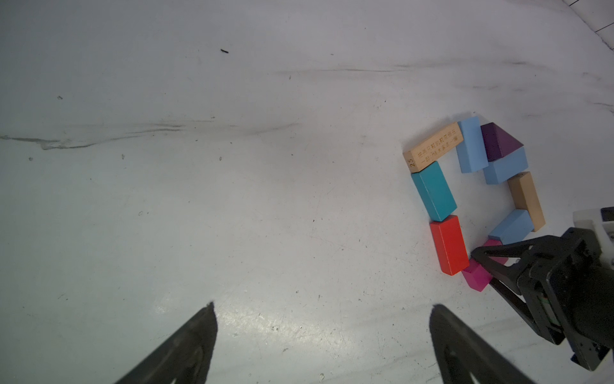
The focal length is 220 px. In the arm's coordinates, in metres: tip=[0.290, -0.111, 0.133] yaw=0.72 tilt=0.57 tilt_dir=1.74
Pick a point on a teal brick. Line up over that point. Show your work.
Teal brick: at (429, 180)
Where the gripper would land: (274, 248)
Offset right in the image ≈ 0.169 m
Offset up in the image ≈ 0.062 m
Image right, in the arm's axes = (cos(yaw), sin(yaw)) = (cos(0.72), sin(0.72)) = (0.752, 0.659)
Image up, in the arm's axes = (-sin(yaw), cos(yaw)) = (-0.659, 0.752)
Move = offset right * image right + offset up * image up = 0.169 * (0.752, 0.659) + 0.062 * (-0.659, 0.752) = (0.086, 0.158) m
New position = tip + move = (0.290, -0.111) + (0.086, 0.158) = (0.376, 0.047) m
Length of the move = sqrt(0.086^2 + 0.158^2) = 0.180 m
Lined up to begin with (within 0.02 m)? 0.180 >= 0.02, so no
